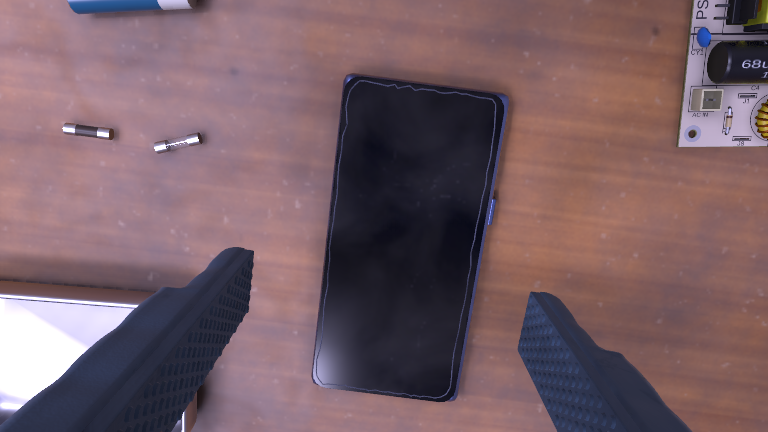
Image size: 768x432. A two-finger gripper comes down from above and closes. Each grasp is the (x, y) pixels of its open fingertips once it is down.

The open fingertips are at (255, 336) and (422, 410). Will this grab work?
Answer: No

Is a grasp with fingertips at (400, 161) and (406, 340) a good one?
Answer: No

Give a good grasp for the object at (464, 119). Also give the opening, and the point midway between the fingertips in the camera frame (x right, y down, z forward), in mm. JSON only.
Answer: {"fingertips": [[308, 233], [502, 257]], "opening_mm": 90, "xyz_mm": [10, 14, 257]}

